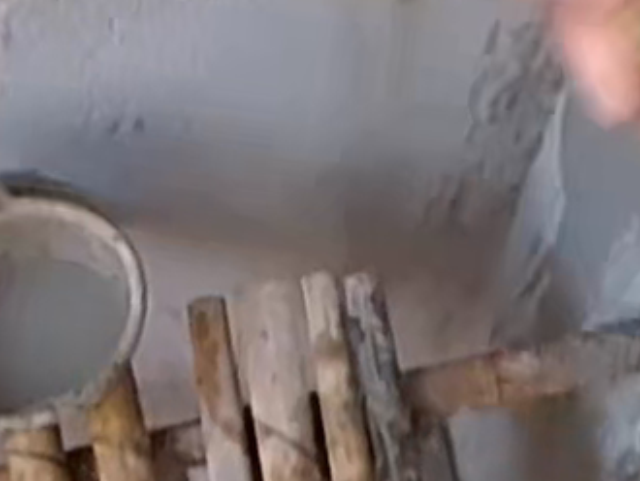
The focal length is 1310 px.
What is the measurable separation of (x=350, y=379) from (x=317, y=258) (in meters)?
0.585

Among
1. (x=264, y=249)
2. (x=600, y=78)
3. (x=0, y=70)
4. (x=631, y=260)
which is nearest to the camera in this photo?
(x=600, y=78)

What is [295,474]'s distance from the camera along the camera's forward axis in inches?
58.81

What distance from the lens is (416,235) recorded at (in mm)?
2215

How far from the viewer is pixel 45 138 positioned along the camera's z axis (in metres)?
1.580

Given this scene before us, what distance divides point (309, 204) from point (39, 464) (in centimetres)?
69.6

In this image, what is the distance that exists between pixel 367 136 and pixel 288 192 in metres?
0.146

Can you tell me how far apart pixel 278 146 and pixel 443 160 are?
0.288 metres

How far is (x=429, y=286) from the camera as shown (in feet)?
7.789

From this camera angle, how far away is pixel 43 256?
143.2 centimetres

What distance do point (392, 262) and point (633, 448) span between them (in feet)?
1.892

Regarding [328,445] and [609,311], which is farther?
[609,311]

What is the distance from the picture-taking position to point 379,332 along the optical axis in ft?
5.100

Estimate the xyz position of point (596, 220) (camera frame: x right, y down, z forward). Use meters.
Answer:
(0.363, -0.026, 1.735)

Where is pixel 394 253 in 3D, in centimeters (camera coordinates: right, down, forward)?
(12.2, 2.1, 215.2)

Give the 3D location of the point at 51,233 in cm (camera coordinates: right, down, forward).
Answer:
(-28.5, -0.7, 139.2)

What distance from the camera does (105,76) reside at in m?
1.503

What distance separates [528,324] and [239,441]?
91.9 cm

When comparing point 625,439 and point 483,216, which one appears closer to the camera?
point 625,439

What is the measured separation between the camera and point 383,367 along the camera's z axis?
1.538 m

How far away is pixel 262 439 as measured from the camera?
1.507 meters

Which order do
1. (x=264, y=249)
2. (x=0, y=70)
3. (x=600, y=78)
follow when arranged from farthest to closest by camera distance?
(x=264, y=249) > (x=0, y=70) > (x=600, y=78)

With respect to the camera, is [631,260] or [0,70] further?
[631,260]
